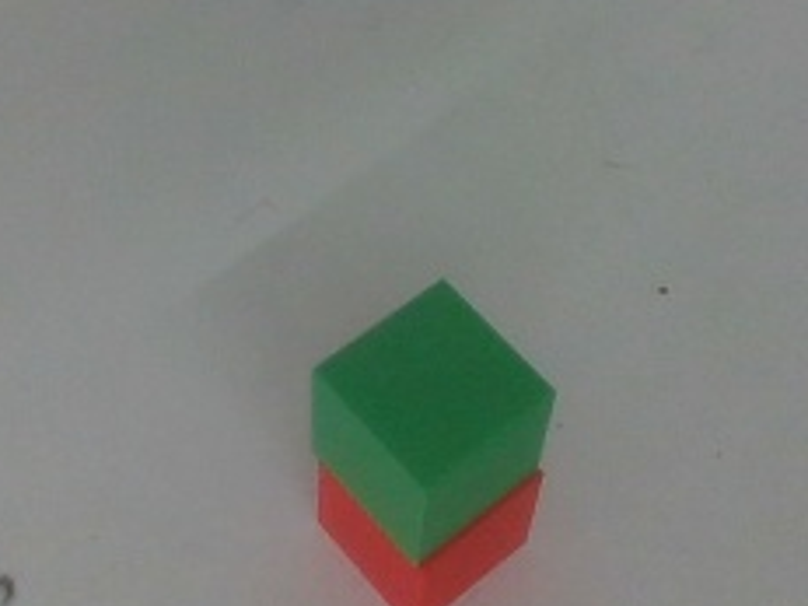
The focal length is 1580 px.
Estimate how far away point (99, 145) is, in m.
0.640
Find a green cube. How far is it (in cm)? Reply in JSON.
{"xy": [435, 404], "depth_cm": 43.1}
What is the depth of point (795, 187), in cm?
62.5
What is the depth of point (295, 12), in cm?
68.5
